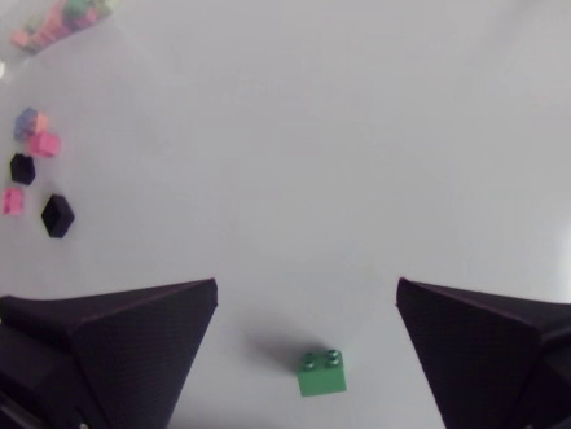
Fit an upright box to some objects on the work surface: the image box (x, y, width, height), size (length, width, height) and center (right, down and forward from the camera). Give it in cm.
green toy brick: [297, 350, 50, 47]; [3.1, 2.5, 3.2]; [2.4, 11.1, 18.8] cm

